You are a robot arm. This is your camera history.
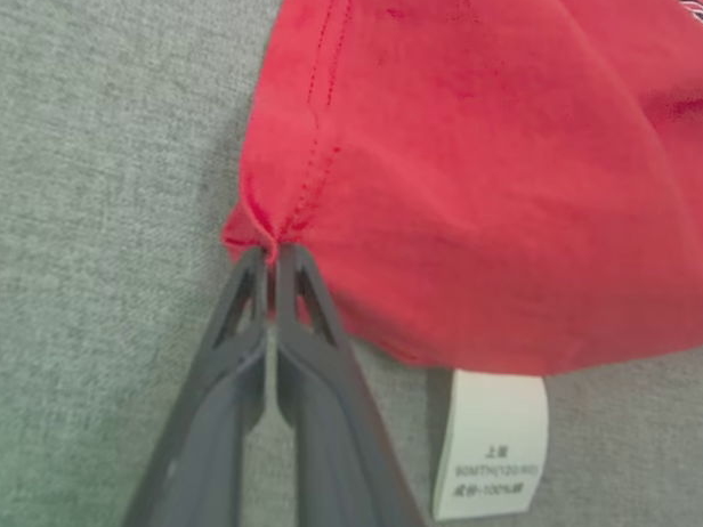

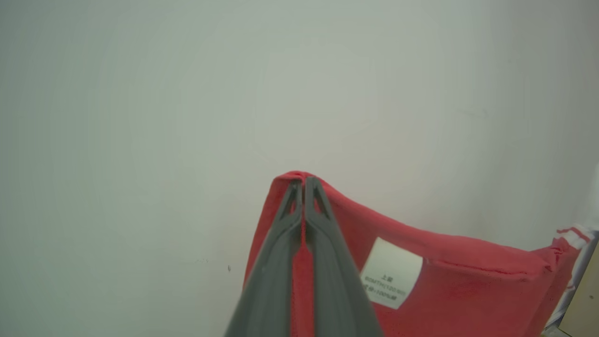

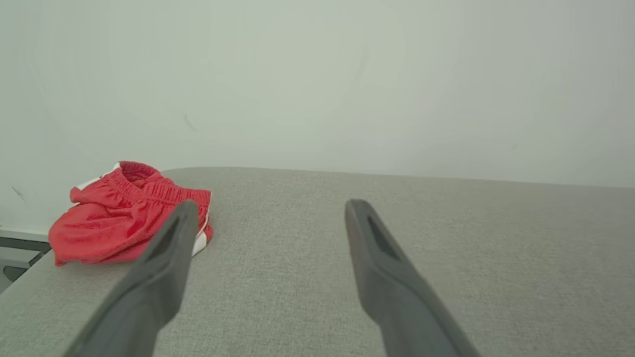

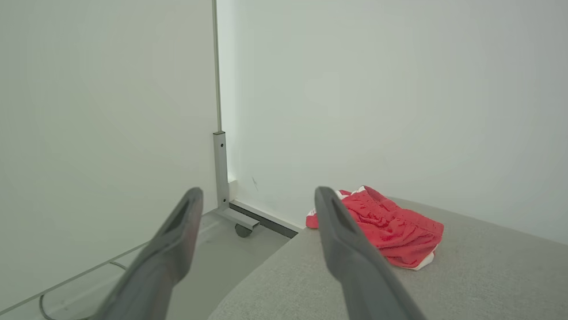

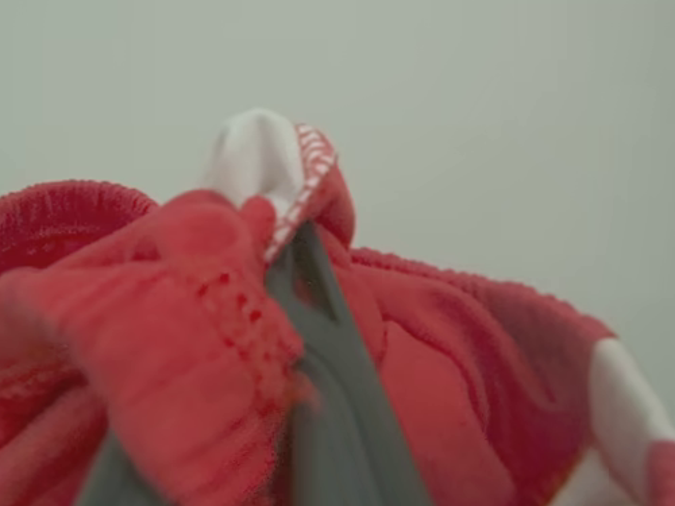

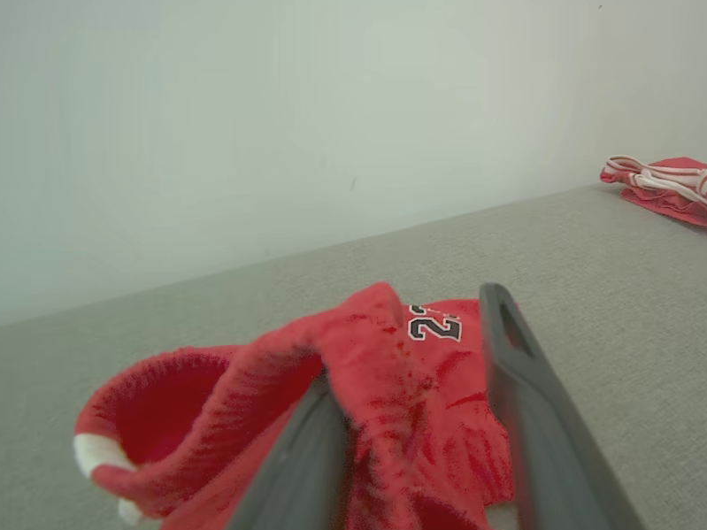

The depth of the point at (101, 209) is 51.4 cm.
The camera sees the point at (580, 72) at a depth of 59.7 cm.
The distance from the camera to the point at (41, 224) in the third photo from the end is 57.3 cm.
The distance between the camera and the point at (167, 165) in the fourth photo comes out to 83.6 cm.
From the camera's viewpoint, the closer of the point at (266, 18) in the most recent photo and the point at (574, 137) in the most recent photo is the point at (266, 18) in the most recent photo.
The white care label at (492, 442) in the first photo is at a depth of 12.8 cm.
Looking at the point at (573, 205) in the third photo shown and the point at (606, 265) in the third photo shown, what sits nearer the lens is the point at (606, 265) in the third photo shown.
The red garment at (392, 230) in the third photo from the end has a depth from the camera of 40.3 cm.
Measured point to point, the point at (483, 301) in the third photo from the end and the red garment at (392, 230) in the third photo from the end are 12.9 cm apart.
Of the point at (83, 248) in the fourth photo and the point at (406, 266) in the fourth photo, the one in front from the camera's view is the point at (406, 266) in the fourth photo.
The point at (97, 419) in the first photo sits 8.9 cm from the camera.
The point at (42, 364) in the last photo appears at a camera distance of 30.9 cm.
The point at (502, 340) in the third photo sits 26.7 cm from the camera.
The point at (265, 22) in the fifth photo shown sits 39.9 cm from the camera.
